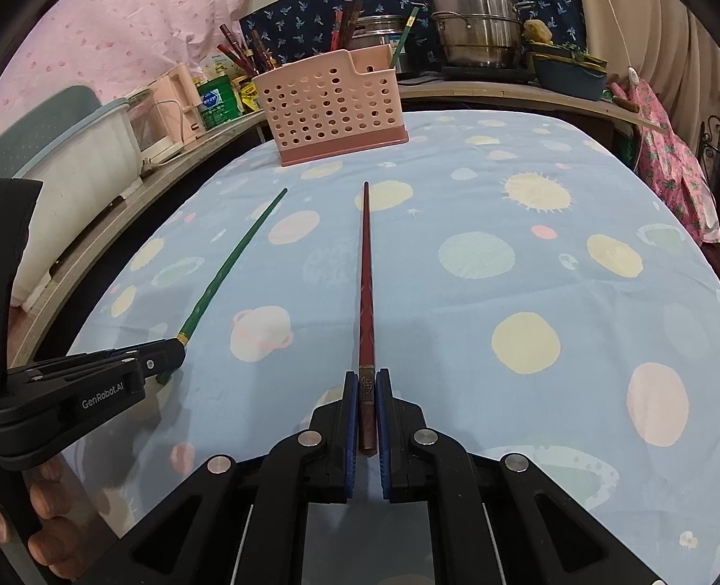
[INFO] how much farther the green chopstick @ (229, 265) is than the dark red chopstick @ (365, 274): 2.1 inches
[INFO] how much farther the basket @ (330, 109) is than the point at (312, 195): 1.7 inches
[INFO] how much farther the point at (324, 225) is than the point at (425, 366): 4.1 inches
